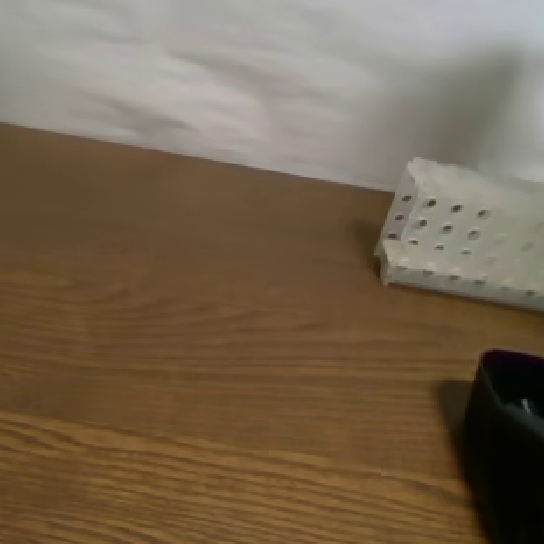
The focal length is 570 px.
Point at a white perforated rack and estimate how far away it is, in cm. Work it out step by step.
Pixel: (522, 244)
Edge pixels: (498, 301), (522, 181)
Span in the image = √((522 − 498)² + (301 − 181)²) = 122 px
Physical span ≈ 10.3 cm
Depth = focal length × physical span ÷ span in the image = 570 × 10.3 ÷ 122 = 48.1 cm
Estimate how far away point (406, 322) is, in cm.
43.7
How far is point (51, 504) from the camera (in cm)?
26.6
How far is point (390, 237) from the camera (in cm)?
48.7
